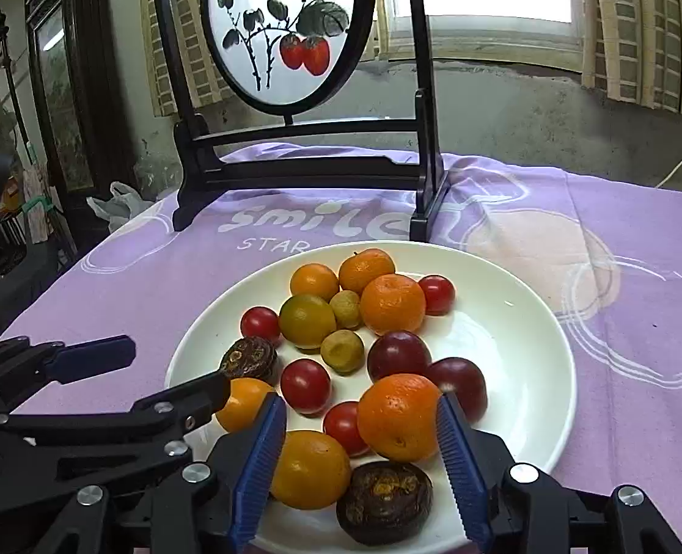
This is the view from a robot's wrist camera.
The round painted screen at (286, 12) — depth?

About 33.6 centimeters.

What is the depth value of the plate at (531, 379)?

I'd say 20.3 centimeters.

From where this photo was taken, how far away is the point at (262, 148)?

It's about 65.8 centimeters away.

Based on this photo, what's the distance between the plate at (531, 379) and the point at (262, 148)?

I get 60.4 centimeters.

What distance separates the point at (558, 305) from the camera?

Depth: 25.7 centimeters.

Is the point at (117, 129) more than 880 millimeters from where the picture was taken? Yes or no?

Yes

